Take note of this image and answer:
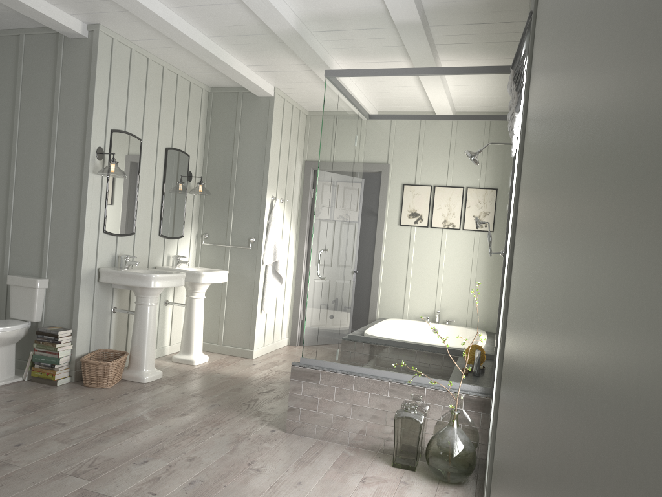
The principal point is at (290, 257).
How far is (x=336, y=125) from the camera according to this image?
3.65 m

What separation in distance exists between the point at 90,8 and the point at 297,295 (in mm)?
3809

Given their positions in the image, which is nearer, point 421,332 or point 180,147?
point 421,332

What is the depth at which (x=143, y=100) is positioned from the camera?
5.00m

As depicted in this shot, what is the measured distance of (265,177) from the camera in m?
5.83

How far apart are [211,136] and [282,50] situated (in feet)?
5.39

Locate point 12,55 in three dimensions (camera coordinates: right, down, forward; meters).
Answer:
(-2.29, -1.66, 4.70)

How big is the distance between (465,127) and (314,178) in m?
3.49

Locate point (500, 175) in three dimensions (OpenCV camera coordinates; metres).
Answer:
(1.21, -0.48, 3.31)

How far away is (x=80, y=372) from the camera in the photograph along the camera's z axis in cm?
453

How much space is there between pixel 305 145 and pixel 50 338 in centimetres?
369

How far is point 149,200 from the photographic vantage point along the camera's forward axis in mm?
5220

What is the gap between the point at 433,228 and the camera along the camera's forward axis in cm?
344

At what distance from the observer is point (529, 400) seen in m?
0.55

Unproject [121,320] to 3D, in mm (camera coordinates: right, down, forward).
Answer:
(-1479, 552, 4994)

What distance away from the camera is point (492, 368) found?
3327mm

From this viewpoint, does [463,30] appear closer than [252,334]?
Yes

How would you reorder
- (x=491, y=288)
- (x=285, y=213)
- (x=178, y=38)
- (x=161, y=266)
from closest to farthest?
(x=491, y=288) < (x=178, y=38) < (x=161, y=266) < (x=285, y=213)

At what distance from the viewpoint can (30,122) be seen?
4635mm

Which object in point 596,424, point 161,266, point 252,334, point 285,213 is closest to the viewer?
point 596,424

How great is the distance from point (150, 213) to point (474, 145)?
3.05 metres

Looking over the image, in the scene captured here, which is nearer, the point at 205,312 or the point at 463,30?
the point at 463,30

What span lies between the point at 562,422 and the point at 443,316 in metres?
3.23
